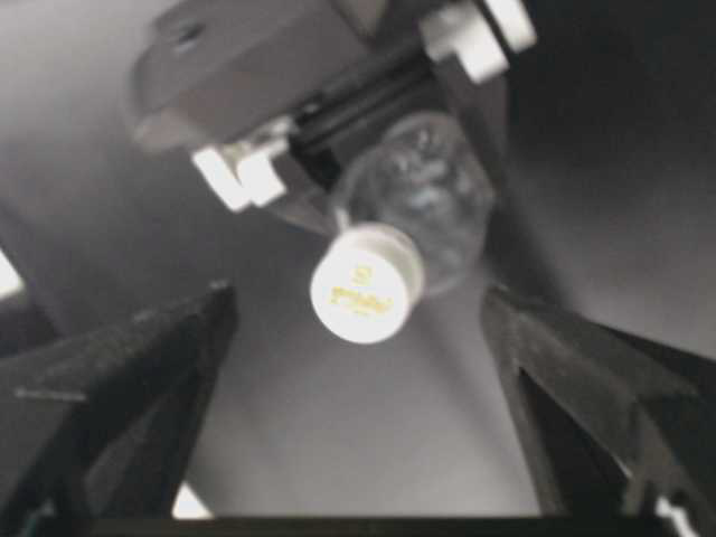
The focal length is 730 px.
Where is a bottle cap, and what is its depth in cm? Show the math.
Position in the image: (365, 284)
Endpoints: (337, 335), (399, 230)
Apparent size = sqrt((399 - 337)**2 + (335 - 230)**2) = 122 px
True size ~ 3.9 cm
Distance = focal length * true size / apparent size = 730 * 3.9 / 122 = 23.3 cm
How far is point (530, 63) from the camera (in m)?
0.354
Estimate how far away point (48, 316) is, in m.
0.478
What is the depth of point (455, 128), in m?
0.321
